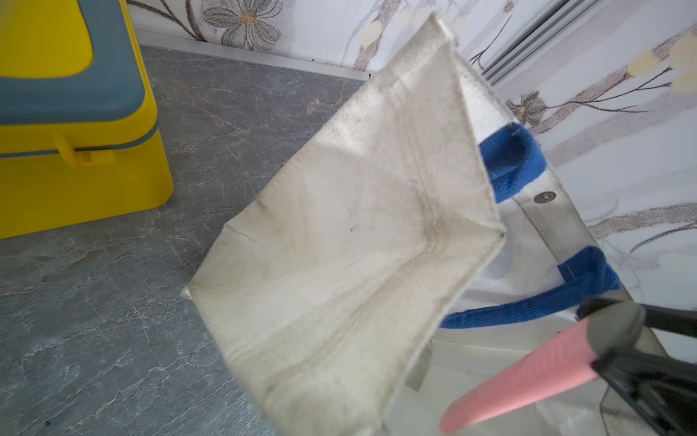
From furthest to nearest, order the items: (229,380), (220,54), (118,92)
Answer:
1. (220,54)
2. (229,380)
3. (118,92)

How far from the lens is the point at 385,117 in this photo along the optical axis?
11.0cm

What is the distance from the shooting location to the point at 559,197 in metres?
0.155

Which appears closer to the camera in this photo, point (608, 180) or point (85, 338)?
point (85, 338)

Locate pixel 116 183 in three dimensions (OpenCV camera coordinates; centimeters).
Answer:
(-17.4, -2.2, 17.8)

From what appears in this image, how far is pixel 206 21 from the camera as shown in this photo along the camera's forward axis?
297 mm

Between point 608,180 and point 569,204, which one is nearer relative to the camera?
point 569,204

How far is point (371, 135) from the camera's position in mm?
118

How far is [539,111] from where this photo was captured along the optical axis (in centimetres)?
58.1

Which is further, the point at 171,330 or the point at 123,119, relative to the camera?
the point at 171,330

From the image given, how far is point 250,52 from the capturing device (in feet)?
1.052

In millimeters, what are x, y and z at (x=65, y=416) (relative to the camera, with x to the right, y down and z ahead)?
(-216, 141, 182)

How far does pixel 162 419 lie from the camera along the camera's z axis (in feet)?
0.680

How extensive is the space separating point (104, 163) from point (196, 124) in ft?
0.438

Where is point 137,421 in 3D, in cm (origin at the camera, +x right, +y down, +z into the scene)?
(-17.8, 15.9, 19.9)

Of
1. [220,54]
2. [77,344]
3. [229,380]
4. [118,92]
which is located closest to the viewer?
[118,92]

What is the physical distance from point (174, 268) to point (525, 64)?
788 millimetres

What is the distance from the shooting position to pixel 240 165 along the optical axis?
283mm

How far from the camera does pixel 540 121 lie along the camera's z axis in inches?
23.07

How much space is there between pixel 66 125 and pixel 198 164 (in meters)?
0.138

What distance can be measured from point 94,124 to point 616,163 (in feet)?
2.555

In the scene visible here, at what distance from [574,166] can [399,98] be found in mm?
667

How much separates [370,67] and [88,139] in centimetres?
43.9
